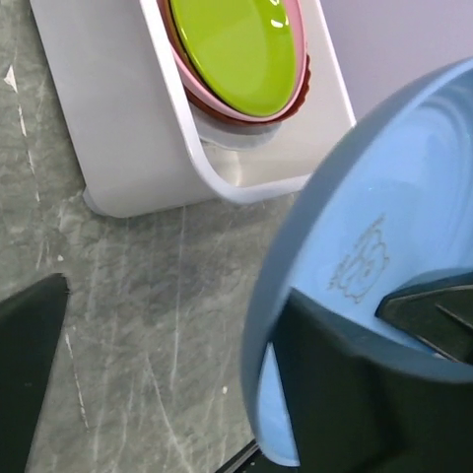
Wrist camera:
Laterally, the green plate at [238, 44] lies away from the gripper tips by 5.1 centimetres right.
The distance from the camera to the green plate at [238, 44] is 32.4 centimetres.
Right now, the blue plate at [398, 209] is 12.2 centimetres from the gripper tips.
